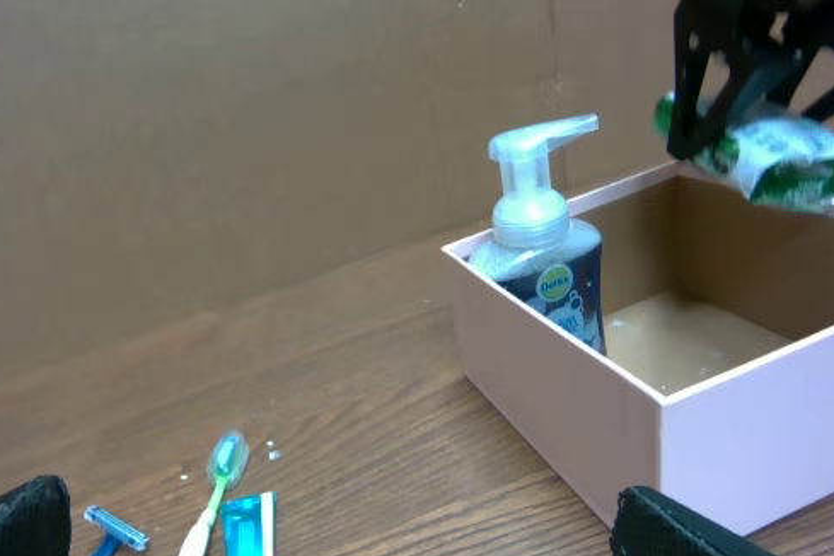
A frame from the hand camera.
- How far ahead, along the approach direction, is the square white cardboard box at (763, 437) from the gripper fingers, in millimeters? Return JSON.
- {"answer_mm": 103}
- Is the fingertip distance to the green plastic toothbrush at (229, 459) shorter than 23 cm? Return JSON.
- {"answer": false}
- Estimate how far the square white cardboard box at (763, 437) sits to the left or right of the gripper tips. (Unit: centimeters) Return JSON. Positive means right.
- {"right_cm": 16.6}
